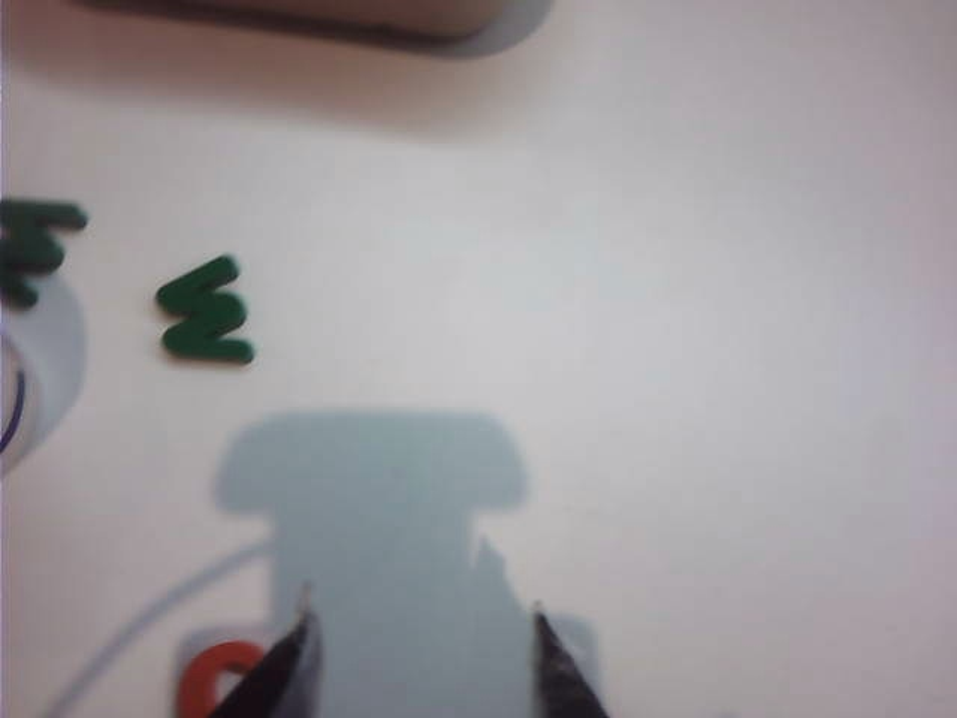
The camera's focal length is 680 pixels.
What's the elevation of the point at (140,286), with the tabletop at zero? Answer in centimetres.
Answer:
Roughly 0.0 cm
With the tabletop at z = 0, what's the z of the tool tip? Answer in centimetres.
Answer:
Roughly 9.6 cm
